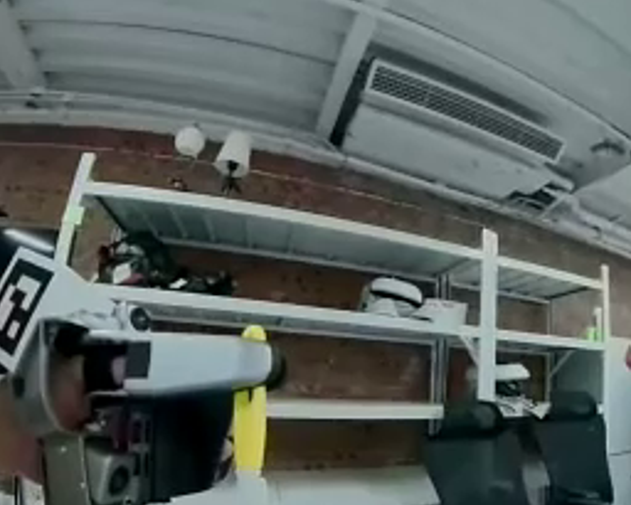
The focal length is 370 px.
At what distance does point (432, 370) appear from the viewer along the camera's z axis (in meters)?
2.269

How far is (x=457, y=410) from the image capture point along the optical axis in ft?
5.059

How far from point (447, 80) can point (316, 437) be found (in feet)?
7.536

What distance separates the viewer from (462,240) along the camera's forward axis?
8.635 ft

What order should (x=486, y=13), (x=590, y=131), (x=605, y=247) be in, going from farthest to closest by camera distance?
(x=605, y=247)
(x=590, y=131)
(x=486, y=13)

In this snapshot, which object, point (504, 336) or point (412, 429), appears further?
point (412, 429)

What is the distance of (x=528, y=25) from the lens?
162.8cm

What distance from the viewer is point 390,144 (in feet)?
7.759

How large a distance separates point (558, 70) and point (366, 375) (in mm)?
2170

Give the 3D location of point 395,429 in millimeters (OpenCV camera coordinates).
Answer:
(456, 1119, 2165)

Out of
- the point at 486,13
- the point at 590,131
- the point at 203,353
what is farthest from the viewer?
the point at 590,131

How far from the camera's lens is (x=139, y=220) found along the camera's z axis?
2.062 meters

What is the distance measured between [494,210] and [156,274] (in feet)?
7.461

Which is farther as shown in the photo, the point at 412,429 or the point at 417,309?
the point at 412,429

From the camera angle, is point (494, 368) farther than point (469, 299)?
No

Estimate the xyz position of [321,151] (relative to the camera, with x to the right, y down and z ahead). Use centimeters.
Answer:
(2.4, -64.5, 250.5)

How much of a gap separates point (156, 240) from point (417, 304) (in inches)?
51.26

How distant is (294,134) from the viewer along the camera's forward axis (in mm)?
2522

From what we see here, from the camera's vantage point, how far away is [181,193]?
174.1 cm

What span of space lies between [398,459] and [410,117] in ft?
6.918

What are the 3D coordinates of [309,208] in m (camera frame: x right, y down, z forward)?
(-0.042, -0.283, 2.520)

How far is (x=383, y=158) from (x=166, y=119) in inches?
54.10

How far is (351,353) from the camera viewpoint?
2.264m
